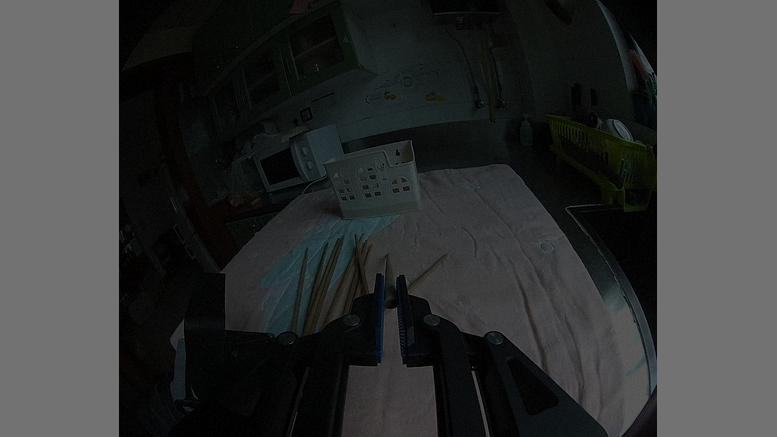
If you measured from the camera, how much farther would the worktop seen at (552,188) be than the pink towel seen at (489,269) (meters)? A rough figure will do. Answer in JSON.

{"estimate_m": 0.15}

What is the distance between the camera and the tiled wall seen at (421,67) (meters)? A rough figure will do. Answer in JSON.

{"estimate_m": 0.86}

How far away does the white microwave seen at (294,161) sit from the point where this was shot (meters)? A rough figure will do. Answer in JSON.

{"estimate_m": 0.91}

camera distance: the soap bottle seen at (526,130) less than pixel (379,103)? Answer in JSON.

{"estimate": true}

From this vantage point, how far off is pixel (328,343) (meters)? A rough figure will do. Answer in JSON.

{"estimate_m": 0.06}

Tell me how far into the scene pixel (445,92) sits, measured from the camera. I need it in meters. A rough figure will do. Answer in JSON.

{"estimate_m": 0.92}

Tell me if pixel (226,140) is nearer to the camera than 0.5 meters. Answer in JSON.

{"estimate": false}

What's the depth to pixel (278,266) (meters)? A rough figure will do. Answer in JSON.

{"estimate_m": 0.39}

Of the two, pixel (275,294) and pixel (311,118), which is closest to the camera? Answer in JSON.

{"estimate": "pixel (275,294)"}

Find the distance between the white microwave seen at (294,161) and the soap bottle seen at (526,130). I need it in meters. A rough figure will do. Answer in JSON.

{"estimate_m": 1.16}

